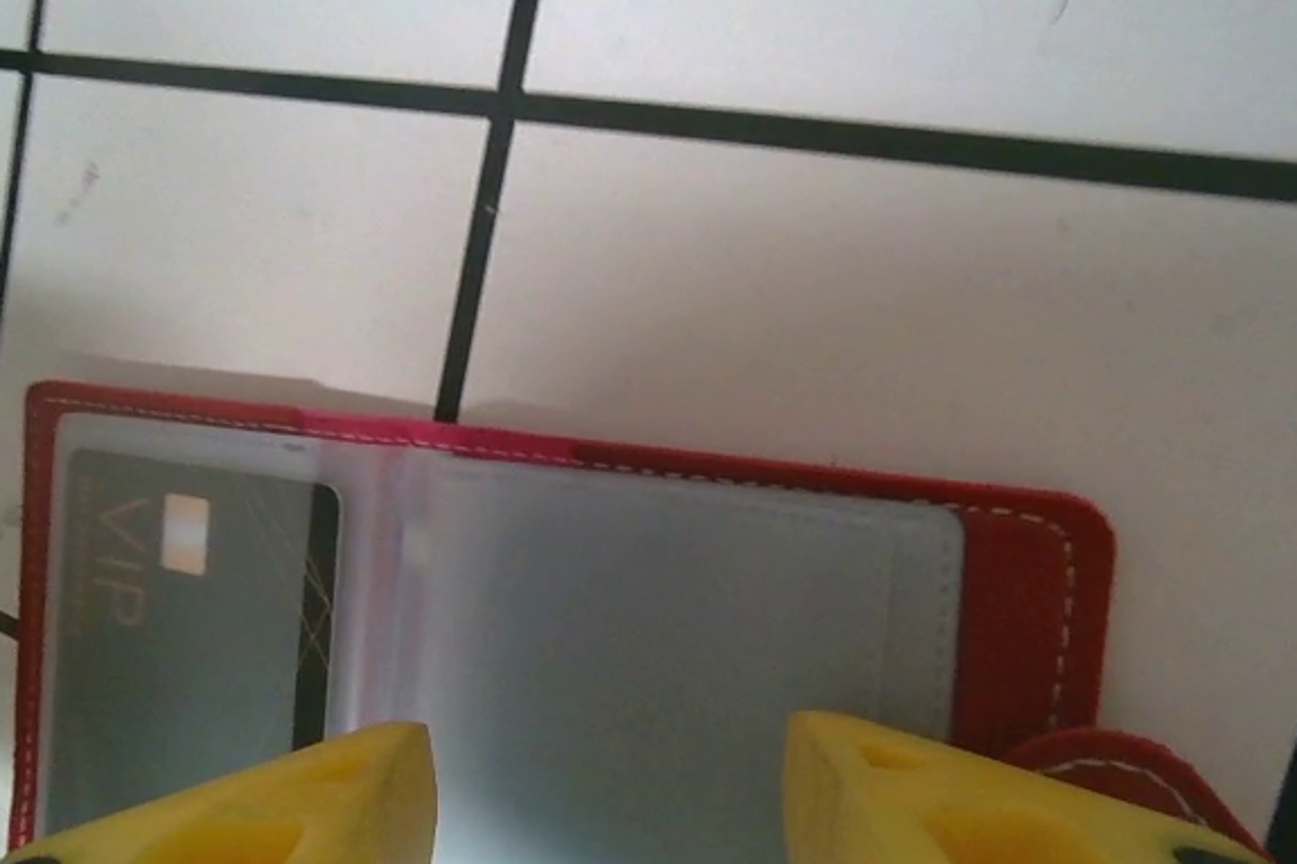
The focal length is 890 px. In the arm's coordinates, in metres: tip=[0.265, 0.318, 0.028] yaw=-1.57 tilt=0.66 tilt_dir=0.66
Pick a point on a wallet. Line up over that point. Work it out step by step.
Wallet: at (603, 619)
Spot straight below the gripper: (656, 728)
Error right in the image ~ -0.006 m
Error up in the image ~ 0.013 m
Image right, in the arm's axes = (cos(yaw), sin(yaw)) = (cos(-1.57), sin(-1.57)) = (0.001, -1.000)
Image up, in the arm's axes = (-sin(yaw), cos(yaw)) = (1.000, 0.001)
Move = error right * image right + error up * image up = -0.006 * (0.001, -1.000) + 0.013 * (1.000, 0.001) = (0.013, 0.006) m
Target = tip + move = (0.265, 0.318) + (0.013, 0.006) = (0.278, 0.324) m
Distance to move = sqrt(0.013**2 + 0.006**2) = 0.014 m
Already lined up (within 0.02 m)? 0.014 < 0.02, so yes
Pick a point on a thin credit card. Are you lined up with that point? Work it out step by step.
Thin credit card: at (197, 571)
Spot straight below the gripper: (656, 728)
Error right in the image ~ -0.069 m
Error up in the image ~ 0.017 m
Image right, in the arm's axes = (cos(yaw), sin(yaw)) = (cos(-1.57), sin(-1.57)) = (0.001, -1.000)
Image up, in the arm's axes = (-sin(yaw), cos(yaw)) = (1.000, 0.001)
Move = error right * image right + error up * image up = -0.069 * (0.001, -1.000) + 0.017 * (1.000, 0.001) = (0.017, 0.069) m
Target = tip + move = (0.265, 0.318) + (0.017, 0.069) = (0.282, 0.387) m
Distance to move = sqrt(0.017**2 + 0.069**2) = 0.071 m
Lined up (within 0.02 m)? 0.071 >= 0.02, so no
